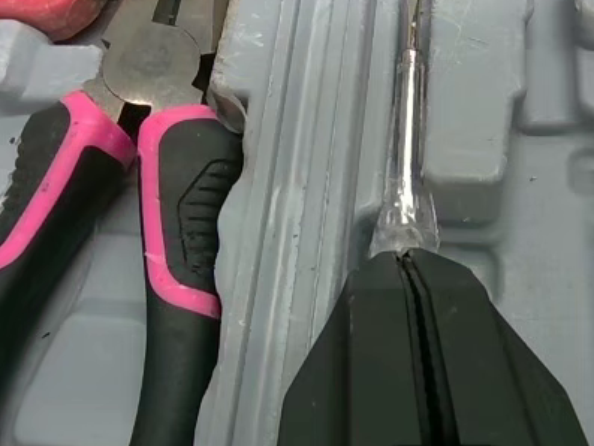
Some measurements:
**Question:** Could you estimate how far the surface at [238, 29] is from the camera, in cm?
**Answer:** 13.7cm.

**Question:** The surface at [590, 397] further away than the surface at [383, 29]? (yes/no)
**Answer:** No.

**Question:** Need depth of the surface at [478, 141] from the camera. In cm, please.
**Answer:** 11.4cm.

